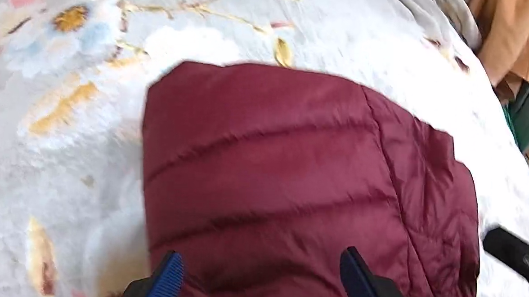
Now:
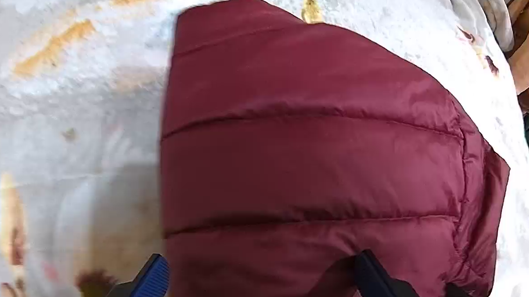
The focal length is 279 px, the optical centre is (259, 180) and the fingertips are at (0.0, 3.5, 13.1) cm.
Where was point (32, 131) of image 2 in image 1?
[54, 180]
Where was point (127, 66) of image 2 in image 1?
[131, 120]
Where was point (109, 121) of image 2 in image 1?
[121, 167]
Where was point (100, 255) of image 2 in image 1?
[124, 278]
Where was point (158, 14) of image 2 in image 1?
[151, 72]
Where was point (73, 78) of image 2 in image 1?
[85, 133]
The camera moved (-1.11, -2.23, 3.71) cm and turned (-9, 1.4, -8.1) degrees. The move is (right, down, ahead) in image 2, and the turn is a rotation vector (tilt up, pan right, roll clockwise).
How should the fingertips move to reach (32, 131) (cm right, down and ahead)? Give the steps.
In image 1: (54, 180)
Lens distortion: too large to triangulate
Estimated depth ≈ 18.6 cm
Right of the camera ≈ -20.5 cm
Down from the camera ≈ -4.4 cm
Offset = (right, down, depth) − fingertips = (-20.5, -4.4, 18.6) − (0.0, 3.5, 13.1) = (-20.5, -7.9, 5.5) cm
If I closed now, would that point be between the fingertips? no
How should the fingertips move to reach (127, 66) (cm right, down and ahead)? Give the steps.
In image 1: (131, 120)
Lens distortion: too large to triangulate
Estimated depth ≈ 22.3 cm
Right of the camera ≈ -12.3 cm
Down from the camera ≈ -10.6 cm
Offset = (right, down, depth) − fingertips = (-12.3, -10.6, 22.3) − (0.0, 3.5, 13.1) = (-12.3, -14.1, 9.2) cm
If I closed now, would that point be between the fingertips? no
